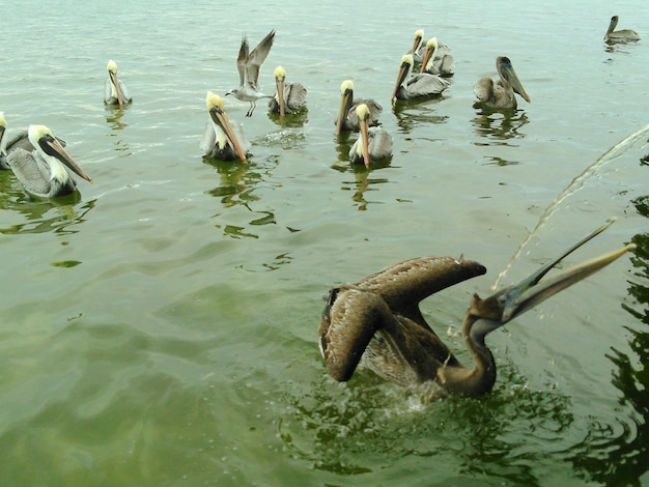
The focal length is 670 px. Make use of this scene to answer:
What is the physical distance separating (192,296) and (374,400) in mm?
1908

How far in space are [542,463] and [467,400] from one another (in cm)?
61

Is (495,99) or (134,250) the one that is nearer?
(134,250)

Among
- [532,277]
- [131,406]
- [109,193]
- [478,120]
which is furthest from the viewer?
[478,120]

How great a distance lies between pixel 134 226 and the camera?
676 cm

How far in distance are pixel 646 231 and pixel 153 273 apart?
180 inches

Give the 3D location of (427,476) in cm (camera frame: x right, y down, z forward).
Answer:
(55, 124, 355)

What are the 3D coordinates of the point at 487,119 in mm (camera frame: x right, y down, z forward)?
(2619, -1987, 10672)

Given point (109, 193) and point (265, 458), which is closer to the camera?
point (265, 458)

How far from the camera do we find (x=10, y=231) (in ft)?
22.1

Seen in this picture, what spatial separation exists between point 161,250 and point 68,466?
282 cm

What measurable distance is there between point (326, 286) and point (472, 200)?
260 cm

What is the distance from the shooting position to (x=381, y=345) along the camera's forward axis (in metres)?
4.30

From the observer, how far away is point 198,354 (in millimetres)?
4602

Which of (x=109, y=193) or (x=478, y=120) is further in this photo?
(x=478, y=120)

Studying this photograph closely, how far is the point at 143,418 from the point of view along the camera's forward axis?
405cm

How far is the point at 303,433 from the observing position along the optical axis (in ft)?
12.6

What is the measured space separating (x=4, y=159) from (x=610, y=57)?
1320cm

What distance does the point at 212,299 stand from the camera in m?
5.33

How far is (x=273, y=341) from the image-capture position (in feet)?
15.5

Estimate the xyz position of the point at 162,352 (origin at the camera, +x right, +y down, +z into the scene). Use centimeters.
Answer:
(-114, 77, 466)

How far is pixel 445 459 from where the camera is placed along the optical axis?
366 centimetres

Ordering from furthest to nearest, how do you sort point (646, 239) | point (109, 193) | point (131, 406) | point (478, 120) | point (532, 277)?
point (478, 120)
point (109, 193)
point (646, 239)
point (131, 406)
point (532, 277)
